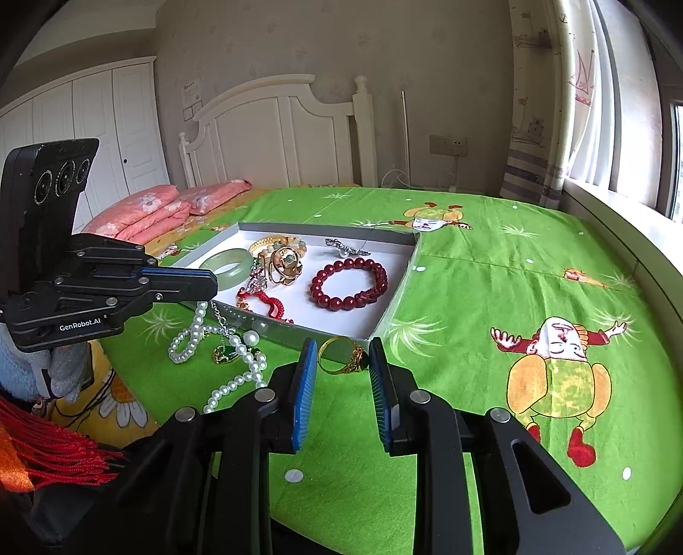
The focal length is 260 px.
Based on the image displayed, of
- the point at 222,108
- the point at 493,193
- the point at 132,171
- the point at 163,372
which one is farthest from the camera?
the point at 132,171

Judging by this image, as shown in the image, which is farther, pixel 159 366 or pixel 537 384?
pixel 159 366

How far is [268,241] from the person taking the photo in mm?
378

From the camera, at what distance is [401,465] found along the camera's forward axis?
12.0 cm

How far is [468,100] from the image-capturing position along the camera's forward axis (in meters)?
0.85

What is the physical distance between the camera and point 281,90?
111.8 centimetres

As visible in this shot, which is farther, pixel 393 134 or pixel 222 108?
pixel 222 108

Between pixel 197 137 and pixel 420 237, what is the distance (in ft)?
6.82

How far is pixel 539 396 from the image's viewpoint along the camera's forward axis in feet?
0.43

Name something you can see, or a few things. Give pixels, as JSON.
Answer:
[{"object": "gold ring", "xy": [341, 356]}]

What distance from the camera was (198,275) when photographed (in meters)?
0.15

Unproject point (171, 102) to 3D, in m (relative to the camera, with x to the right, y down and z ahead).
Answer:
(-1.464, -1.541, 1.488)

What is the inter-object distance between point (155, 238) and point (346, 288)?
4.259 ft

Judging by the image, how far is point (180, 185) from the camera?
1.93 m

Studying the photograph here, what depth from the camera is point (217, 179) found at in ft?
5.46

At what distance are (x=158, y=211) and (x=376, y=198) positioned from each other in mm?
1211

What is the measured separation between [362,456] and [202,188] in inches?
75.51

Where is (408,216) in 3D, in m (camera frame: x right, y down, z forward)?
(0.109, -0.111, 0.423)
